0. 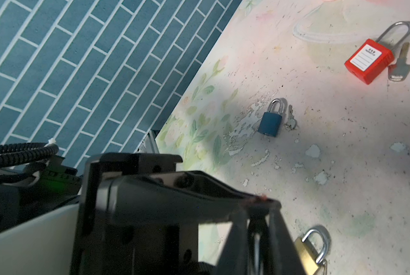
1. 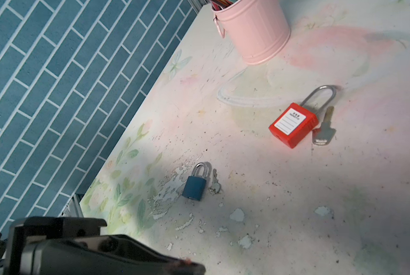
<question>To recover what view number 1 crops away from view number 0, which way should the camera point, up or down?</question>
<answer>down</answer>
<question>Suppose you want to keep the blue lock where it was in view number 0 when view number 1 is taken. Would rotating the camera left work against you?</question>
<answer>no</answer>
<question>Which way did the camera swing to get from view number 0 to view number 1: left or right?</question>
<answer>right</answer>
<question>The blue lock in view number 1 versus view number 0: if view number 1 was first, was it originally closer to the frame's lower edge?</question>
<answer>yes</answer>
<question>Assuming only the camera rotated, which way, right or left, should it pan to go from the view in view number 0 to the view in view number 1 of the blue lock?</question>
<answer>right</answer>
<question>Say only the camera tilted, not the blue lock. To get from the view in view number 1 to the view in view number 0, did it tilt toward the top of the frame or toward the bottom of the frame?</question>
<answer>toward the bottom of the frame</answer>
